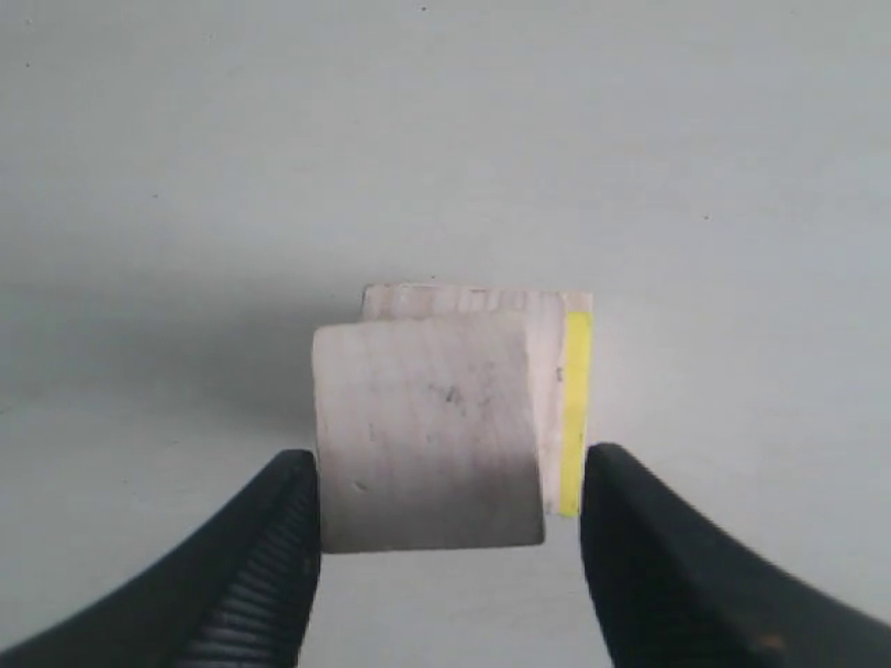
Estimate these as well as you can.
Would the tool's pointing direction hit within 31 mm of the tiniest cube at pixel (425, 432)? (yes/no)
yes
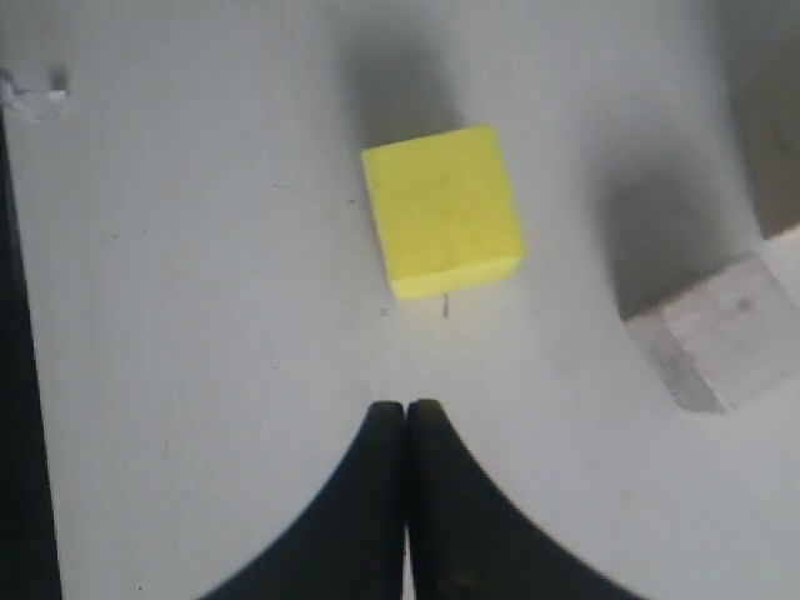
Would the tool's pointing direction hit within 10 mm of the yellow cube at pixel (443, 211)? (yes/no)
no
